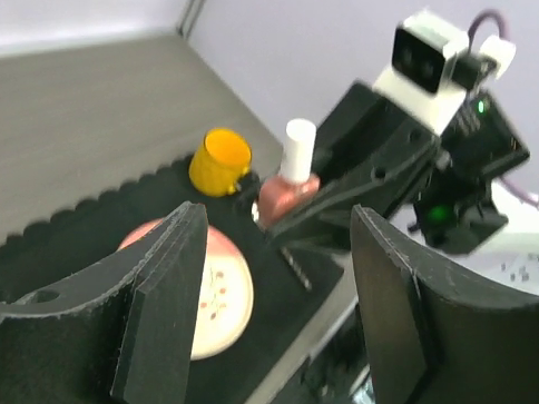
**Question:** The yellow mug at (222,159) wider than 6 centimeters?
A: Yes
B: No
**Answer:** A

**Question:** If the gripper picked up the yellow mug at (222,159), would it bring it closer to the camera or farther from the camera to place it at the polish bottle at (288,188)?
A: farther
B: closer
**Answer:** B

